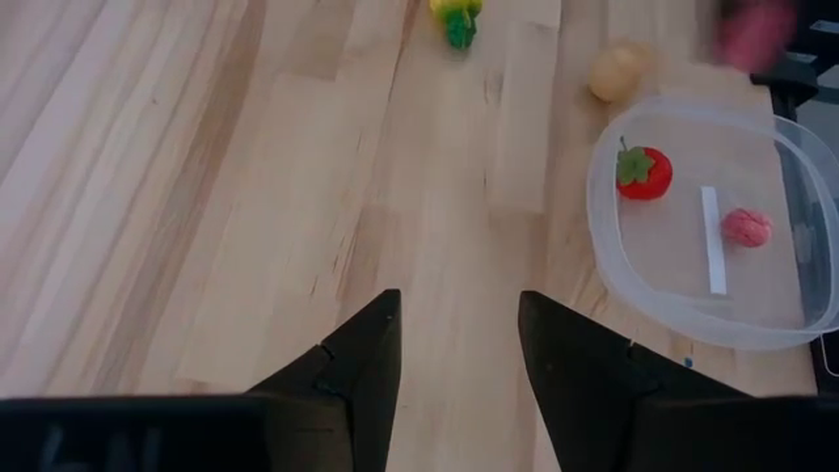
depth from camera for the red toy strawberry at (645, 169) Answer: 30.6 centimeters
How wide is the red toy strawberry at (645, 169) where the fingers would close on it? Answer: 3.9 centimeters
